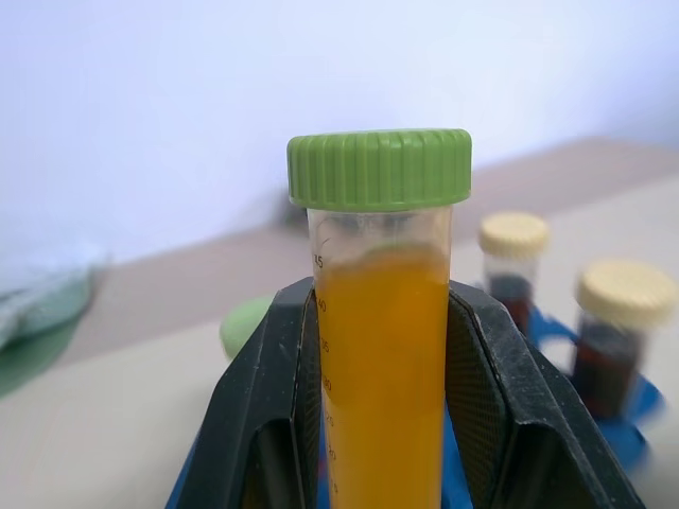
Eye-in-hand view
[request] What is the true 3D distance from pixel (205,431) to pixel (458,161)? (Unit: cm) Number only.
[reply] 5.7
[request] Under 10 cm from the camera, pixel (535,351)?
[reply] Yep.
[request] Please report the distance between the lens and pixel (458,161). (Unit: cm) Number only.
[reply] 7.0
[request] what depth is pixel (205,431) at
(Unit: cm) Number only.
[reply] 5.7
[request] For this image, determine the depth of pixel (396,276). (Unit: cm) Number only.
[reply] 7.4
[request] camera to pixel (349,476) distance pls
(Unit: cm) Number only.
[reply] 9.2
